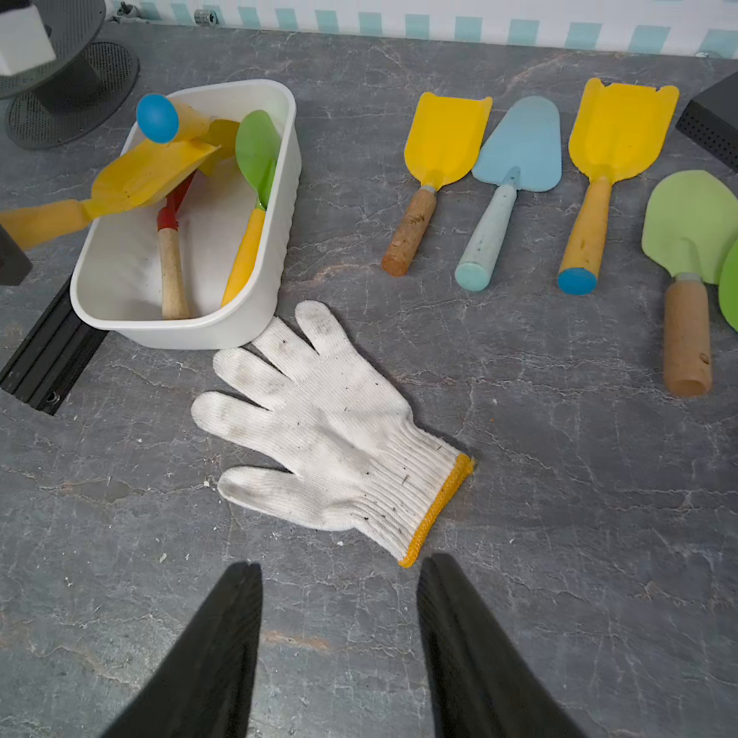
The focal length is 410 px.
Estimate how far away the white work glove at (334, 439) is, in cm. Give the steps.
Actual size ≈ 12.5 cm
Endpoints: (259, 511), (391, 386)
Size in pixels = √((391 - 259)² + (511 - 386)²) = 182 px
Distance = focal length × actual size / size in pixels = 410 × 12.5 / 182 = 28.2 cm
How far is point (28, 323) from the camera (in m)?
0.418
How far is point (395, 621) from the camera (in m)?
0.258
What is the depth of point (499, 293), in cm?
33.2
